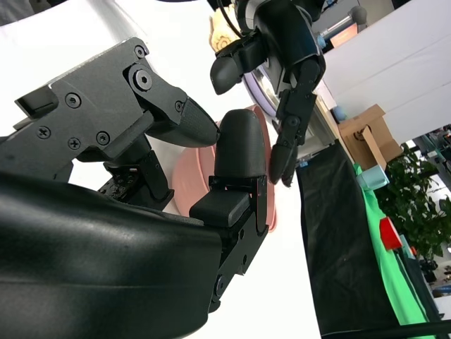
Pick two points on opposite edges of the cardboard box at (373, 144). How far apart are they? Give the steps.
Actual size ≈ 41.1 cm
Edges: (358, 116), (385, 167)
Apparent size = sqrt((385 - 358)^2 + (167 - 116)^2) = 58 px
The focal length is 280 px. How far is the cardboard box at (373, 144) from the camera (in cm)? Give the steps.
Depth = focal length * actual size / apparent size = 280 * 41.1 / 58 = 198.4 cm
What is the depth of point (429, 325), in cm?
62.0
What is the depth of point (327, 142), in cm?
201.5
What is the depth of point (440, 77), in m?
2.04
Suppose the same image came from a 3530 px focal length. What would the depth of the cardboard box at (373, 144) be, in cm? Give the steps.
Depth = focal length * actual size / apparent size = 3530 * 41.1 / 58 = 2501.4 cm
